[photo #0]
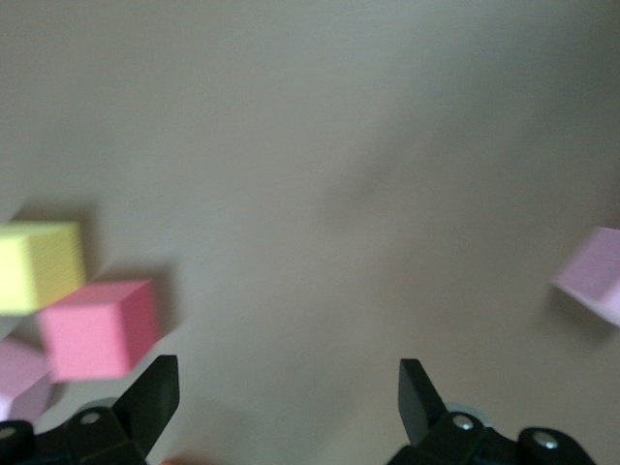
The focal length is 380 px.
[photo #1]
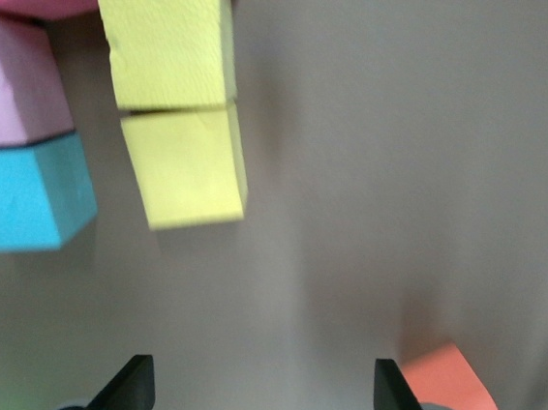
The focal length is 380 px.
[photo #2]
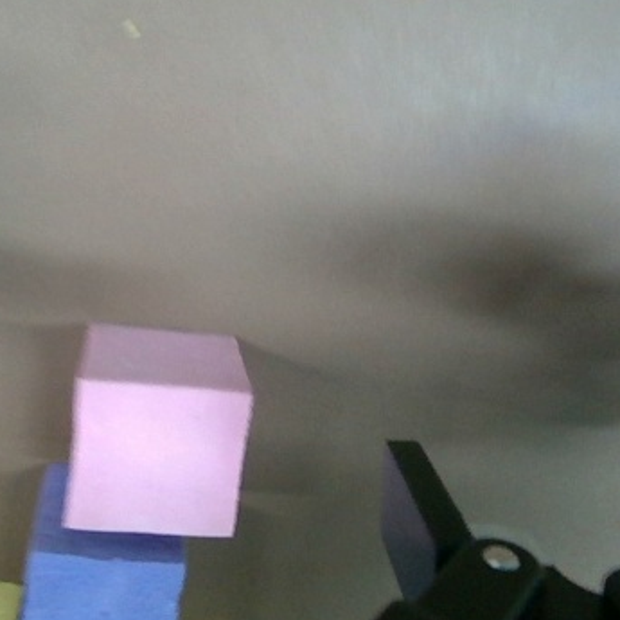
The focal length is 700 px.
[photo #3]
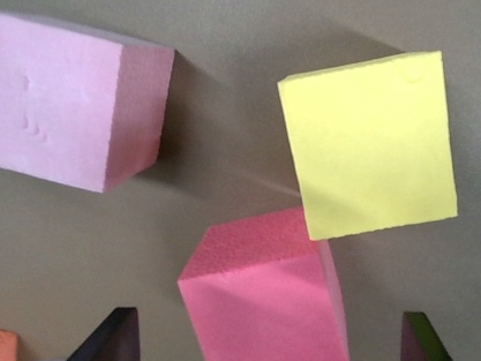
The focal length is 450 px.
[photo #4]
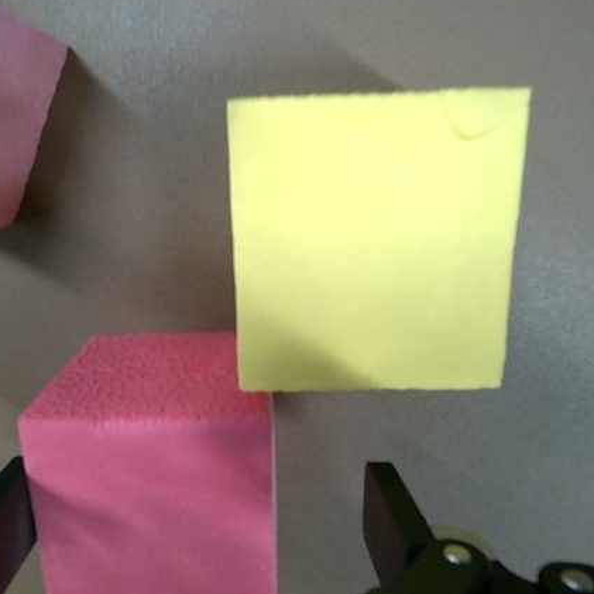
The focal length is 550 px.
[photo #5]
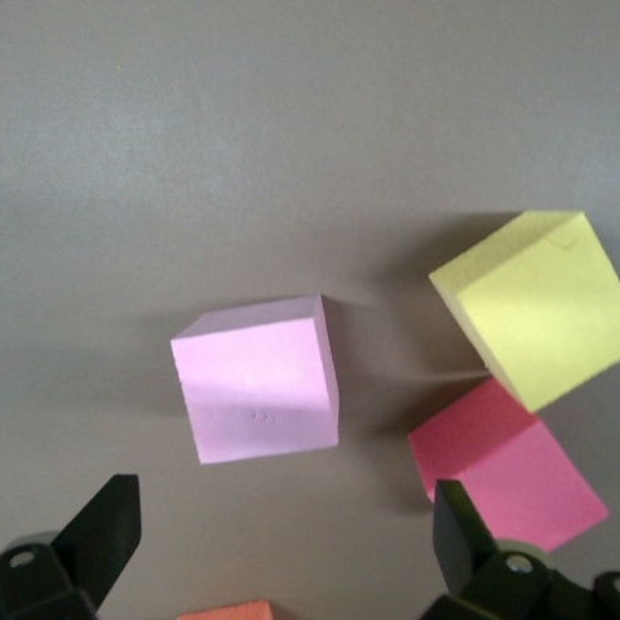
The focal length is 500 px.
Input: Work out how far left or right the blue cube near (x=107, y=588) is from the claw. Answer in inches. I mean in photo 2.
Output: 1.3 left
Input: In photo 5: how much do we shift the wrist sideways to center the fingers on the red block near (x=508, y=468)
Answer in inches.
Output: 3.7 right
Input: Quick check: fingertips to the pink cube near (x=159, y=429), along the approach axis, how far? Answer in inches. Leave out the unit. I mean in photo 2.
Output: 3.2
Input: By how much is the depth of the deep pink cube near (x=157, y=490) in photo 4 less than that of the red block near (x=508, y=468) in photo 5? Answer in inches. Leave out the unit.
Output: 3.5
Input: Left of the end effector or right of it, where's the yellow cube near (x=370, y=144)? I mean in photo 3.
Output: right
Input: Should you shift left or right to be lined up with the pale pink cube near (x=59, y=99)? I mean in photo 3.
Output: left
